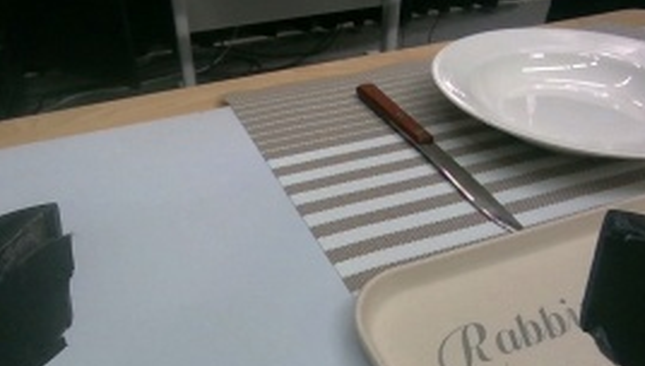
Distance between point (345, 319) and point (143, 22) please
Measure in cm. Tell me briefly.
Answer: My estimate is 205.8 cm.
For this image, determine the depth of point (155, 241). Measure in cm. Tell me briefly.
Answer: 29.6 cm from the camera.
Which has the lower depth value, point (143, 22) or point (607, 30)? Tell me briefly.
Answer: Point (607, 30), it seems.
